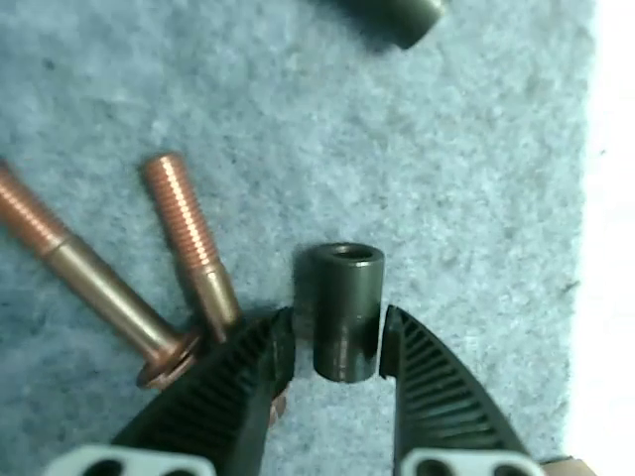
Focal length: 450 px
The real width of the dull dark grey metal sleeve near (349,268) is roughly 1.6 cm.
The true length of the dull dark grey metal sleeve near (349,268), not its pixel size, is 3.6 cm.
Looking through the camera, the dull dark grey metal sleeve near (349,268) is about 10.8 cm away.
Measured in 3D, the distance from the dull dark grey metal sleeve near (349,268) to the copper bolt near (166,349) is 4.8 cm.
